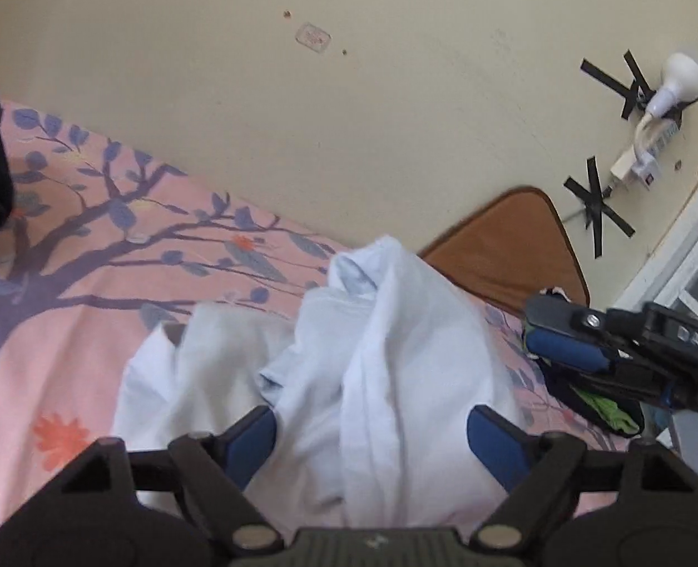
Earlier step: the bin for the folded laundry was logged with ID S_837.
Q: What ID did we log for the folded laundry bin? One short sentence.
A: The folded laundry bin was logged as S_837.
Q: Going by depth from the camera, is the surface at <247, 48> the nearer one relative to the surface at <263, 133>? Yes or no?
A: yes
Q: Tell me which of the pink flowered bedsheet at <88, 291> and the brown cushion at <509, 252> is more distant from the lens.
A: the brown cushion
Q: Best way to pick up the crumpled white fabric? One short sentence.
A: Pinch a raised fold near the top and lift slowly so it doesn't snag the bedding.
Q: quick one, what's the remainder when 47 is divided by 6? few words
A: Remainder is 5
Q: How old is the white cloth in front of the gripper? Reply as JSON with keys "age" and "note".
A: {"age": null, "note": "can't tell from a photo"}
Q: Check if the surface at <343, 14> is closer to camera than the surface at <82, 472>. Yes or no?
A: no
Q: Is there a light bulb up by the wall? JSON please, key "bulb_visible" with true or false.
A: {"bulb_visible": true}
